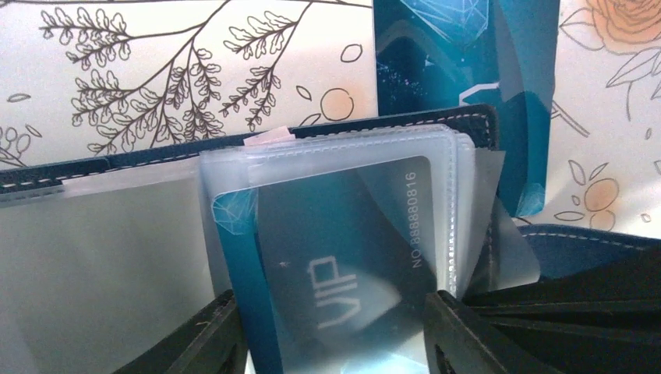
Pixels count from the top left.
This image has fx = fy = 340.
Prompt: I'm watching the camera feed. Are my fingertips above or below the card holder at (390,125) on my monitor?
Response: In the camera image, the fingertips are below the card holder at (390,125).

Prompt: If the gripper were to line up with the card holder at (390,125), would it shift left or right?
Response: The card holder at (390,125) lies to the gripper's right.

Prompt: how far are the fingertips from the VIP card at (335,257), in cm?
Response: The VIP card at (335,257) is located 1.5 centimeters from the end effector's fingertips.

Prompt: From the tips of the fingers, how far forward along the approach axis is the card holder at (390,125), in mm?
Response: The forward distance from the fingertips along the gripper's pointing direction to the card holder at (390,125) is 20 millimeters.

